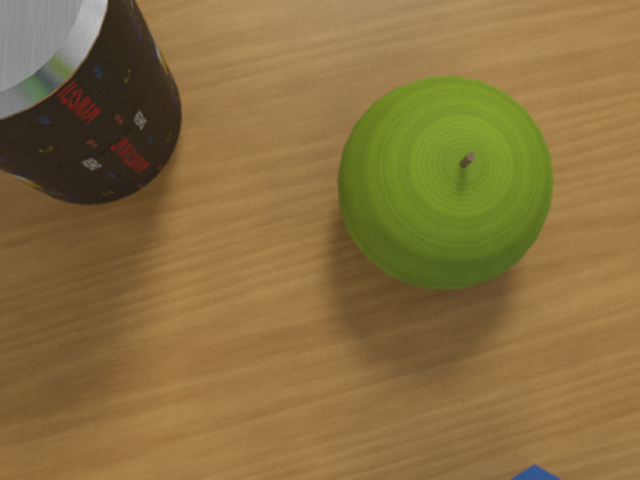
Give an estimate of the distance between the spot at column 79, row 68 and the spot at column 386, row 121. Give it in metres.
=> 0.098 m.
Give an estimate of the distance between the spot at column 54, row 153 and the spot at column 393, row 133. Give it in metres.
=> 0.097 m.
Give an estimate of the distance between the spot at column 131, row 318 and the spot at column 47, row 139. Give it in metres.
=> 0.104 m.
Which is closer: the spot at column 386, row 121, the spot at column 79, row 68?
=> The spot at column 79, row 68.
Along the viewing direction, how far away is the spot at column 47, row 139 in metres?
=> 0.198 m.
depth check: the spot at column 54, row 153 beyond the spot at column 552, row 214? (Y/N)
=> N.
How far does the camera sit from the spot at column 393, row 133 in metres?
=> 0.237 m.
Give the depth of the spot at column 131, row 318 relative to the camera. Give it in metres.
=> 0.287 m.
